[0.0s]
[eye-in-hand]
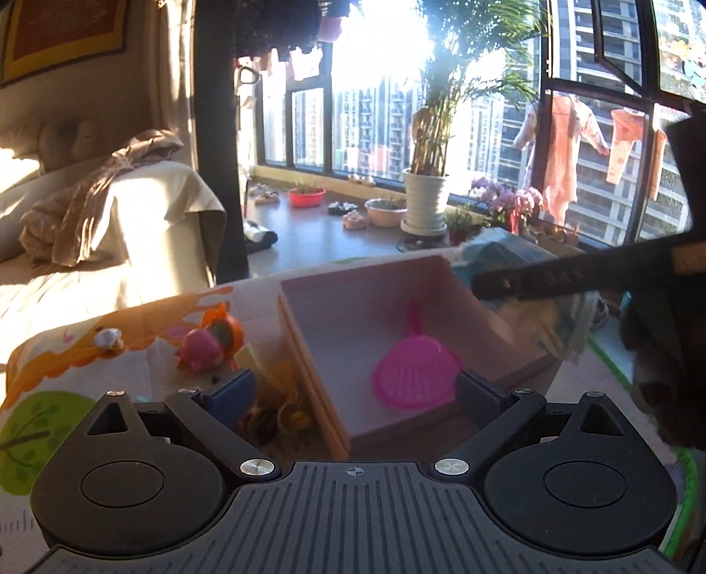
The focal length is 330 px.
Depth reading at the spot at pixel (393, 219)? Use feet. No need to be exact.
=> 7 ft
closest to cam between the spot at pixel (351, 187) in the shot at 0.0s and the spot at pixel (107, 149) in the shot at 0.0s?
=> the spot at pixel (107, 149) in the shot at 0.0s
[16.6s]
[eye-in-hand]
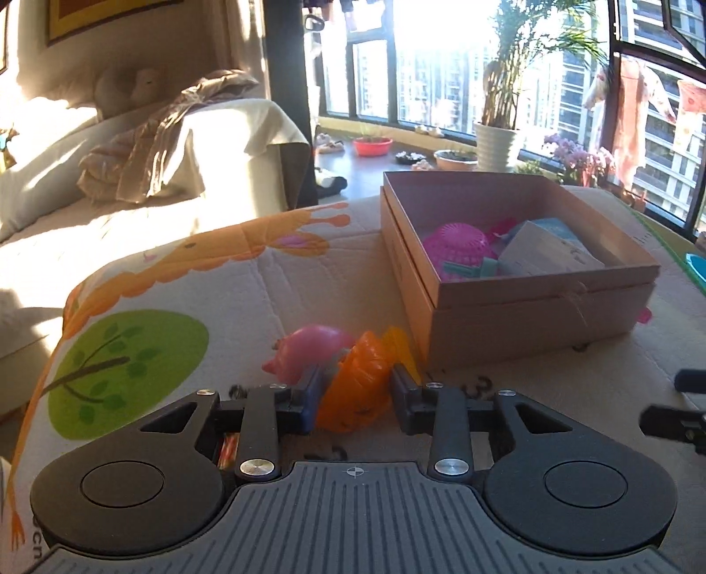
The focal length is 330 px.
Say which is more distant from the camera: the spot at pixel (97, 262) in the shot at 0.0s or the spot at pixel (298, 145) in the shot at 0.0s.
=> the spot at pixel (298, 145) in the shot at 0.0s
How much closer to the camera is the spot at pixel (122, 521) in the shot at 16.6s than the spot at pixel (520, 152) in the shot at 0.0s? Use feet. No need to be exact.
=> 6 ft
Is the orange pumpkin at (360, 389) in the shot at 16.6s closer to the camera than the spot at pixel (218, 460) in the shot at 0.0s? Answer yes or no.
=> no
